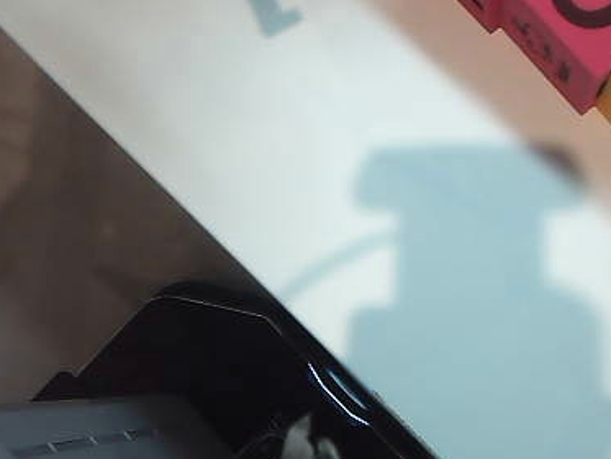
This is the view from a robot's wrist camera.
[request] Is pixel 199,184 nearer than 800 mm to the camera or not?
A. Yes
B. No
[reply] A
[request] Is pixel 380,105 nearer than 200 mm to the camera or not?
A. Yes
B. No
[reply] B
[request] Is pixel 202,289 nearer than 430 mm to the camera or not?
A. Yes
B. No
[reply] B
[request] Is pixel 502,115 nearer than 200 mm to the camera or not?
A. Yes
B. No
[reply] B
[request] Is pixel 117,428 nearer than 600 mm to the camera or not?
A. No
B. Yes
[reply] A
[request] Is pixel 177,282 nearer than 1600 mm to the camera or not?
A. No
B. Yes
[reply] B
